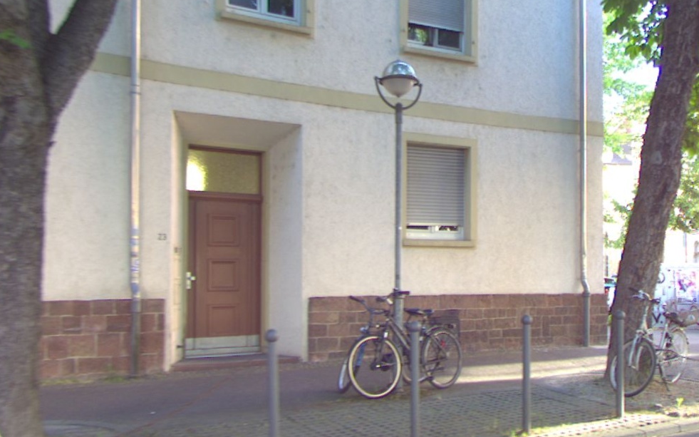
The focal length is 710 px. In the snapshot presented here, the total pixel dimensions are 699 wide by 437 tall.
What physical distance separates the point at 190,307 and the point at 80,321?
1.84m

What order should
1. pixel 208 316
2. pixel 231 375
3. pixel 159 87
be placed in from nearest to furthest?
1. pixel 231 375
2. pixel 159 87
3. pixel 208 316

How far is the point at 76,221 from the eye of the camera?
9.04m

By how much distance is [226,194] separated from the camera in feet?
35.4

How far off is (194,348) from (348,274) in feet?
8.21

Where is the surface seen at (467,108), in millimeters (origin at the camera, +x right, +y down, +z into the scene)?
(1986, -1781, 11901)

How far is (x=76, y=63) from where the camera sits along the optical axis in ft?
18.9

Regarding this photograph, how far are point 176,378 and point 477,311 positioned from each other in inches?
203

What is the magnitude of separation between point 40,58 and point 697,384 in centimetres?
783

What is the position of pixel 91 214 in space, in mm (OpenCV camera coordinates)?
(-3240, -36, 9149)

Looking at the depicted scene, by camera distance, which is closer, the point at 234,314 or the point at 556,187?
the point at 234,314

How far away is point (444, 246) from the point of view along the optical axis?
38.1 feet

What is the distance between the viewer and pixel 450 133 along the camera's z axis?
11752 mm

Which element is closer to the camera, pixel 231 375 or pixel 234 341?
pixel 231 375

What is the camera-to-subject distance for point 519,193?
40.2 ft

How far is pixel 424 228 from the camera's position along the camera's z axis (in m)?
11.7

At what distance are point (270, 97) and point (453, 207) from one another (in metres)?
3.56

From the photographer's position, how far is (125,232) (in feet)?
30.7

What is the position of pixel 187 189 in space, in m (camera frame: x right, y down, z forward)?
(-2.31, -0.39, 10.38)

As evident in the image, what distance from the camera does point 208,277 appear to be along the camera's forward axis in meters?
10.6

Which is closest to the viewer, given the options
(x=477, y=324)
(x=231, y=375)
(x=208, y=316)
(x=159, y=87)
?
(x=231, y=375)

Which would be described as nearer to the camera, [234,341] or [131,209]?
[131,209]

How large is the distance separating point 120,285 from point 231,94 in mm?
2980
